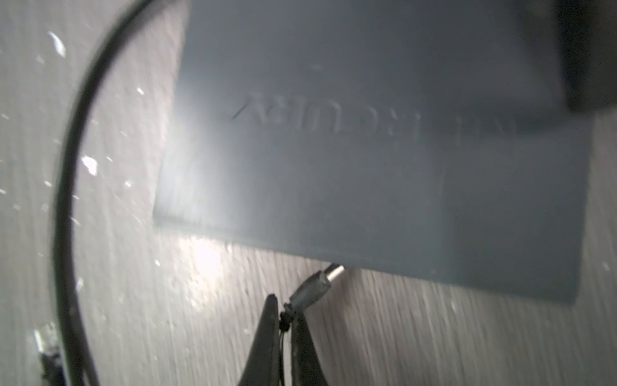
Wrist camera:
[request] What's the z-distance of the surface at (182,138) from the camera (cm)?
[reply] 12.0
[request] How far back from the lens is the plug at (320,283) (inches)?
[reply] 4.1
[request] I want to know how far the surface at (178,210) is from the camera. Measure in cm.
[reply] 11.8
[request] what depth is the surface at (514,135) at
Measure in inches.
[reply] 3.8
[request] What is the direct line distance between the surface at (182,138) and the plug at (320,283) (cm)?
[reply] 10.2
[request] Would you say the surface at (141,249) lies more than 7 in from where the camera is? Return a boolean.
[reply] False
